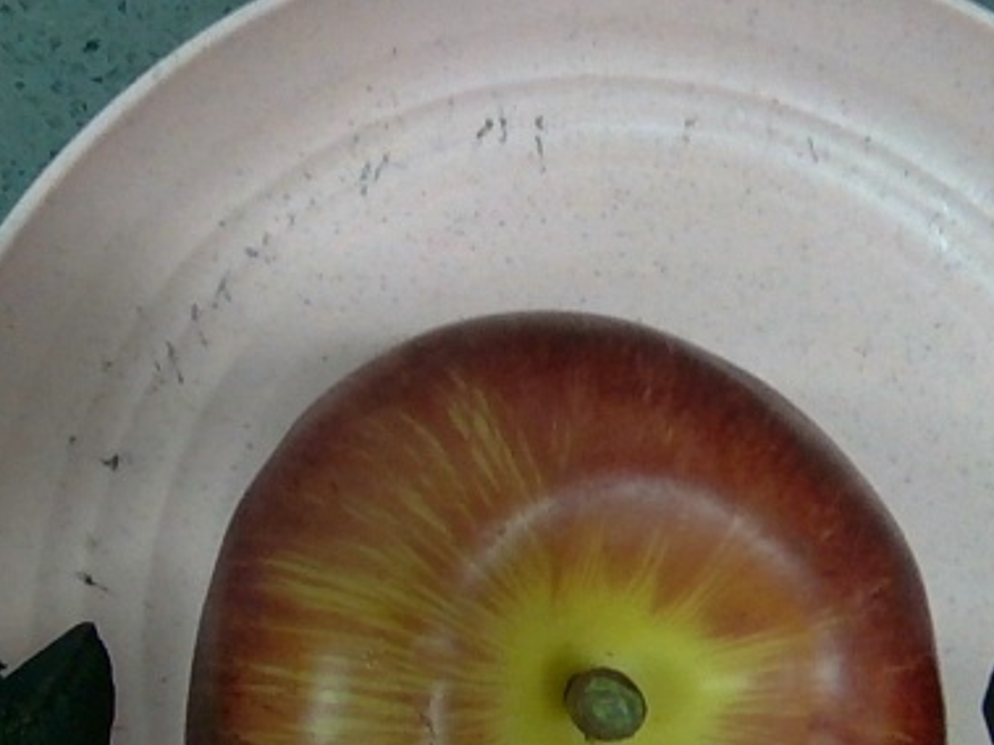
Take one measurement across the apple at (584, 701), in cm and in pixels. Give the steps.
Actual size ≈ 6.8 cm
Opposite edges: (190, 701), (940, 701)
Size in pixels = 940 − 190 = 750 px
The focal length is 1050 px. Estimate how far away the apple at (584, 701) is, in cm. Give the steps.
Depth = focal length × actual size ÷ size in pixels = 1050 × 6.8 ÷ 750 = 9.5 cm
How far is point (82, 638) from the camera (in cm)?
9.5
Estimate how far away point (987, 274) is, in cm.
18.0
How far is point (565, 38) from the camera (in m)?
0.17
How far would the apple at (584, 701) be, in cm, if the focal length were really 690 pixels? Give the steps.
Depth = focal length × actual size ÷ size in pixels = 690 × 6.8 ÷ 750 = 6.3 cm
